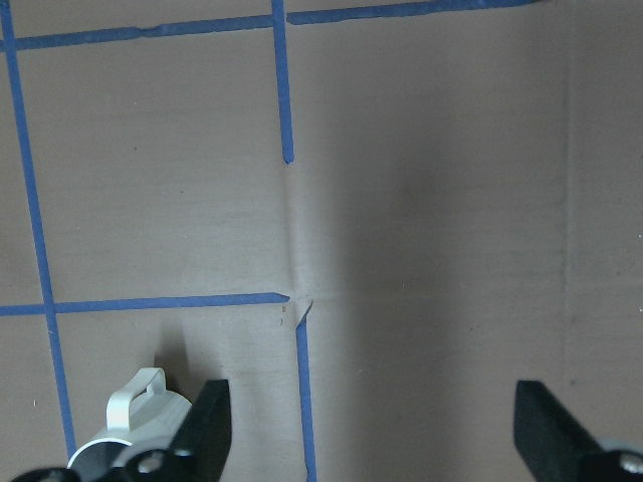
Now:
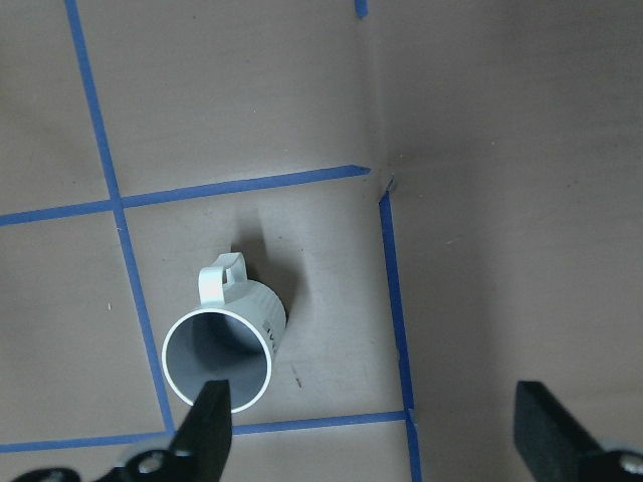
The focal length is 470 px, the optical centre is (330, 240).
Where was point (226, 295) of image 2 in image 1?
[134, 419]
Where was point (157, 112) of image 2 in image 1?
[94, 230]
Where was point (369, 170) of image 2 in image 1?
[288, 298]
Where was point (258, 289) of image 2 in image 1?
[174, 405]
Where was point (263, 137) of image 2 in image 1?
[192, 260]
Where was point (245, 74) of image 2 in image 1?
[179, 204]
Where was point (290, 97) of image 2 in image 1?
[219, 228]
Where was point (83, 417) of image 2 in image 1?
out of view
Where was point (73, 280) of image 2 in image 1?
[2, 376]
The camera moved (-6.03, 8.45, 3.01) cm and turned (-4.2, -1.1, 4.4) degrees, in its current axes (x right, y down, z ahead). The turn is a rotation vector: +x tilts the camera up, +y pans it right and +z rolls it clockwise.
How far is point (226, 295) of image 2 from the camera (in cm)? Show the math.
Same point in image 1: (134, 419)
Lens distortion: small
Corrected for the turn = (134, 419) rotated by (4.2, 1.1, -4.4) degrees = (162, 393)
Shift in y = 393 - 295 = 98 px
Pixels from centre = 393 - 240 = 153 px
Depth = (focal length · move down - pixels from centre · move ahead) / shift = (470 · 8.45 - 153 · 3.01) / 98 = (3971.5 - 460.53) / 98 = 3510.97 / 98 = 35.8 cm
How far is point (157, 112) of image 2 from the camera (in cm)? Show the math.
Same point in image 1: (94, 230)
Lens distortion: small
Corrected for the turn = (94, 230) rotated by (4.2, 1.1, -4.4) degrees = (103, 213)
Shift in y = 213 - 112 = 101 px
Pixels from centre = 213 - 240 = -27 px
Depth = (focal length · move down - pixels from centre · move ahead) / shift = (470 · 8.45 - (-27) · 3.01) / 101 = (3971.5 - (-81.27)) / 101 = 4052.77 / 101 = 40.1 cm
